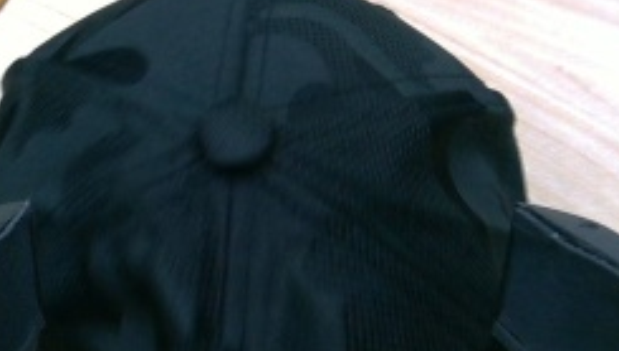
Quick one: depth of point (612, 49)?
11.6 in or so.

Where along the depth axis is point (594, 114), counting from the camera?
It's 10.9 in away.

What's the spatial distance between point (567, 178) and point (615, 71)?
2.6 in or so.

Work out how far point (615, 71) is from the camera's viewpoint.
Estimated at 11.4 in.

Camera-to-point (536, 172) range?
10.3 in.

Where along the depth axis is point (385, 6), counting from the camera?
Looks like 11.6 in.

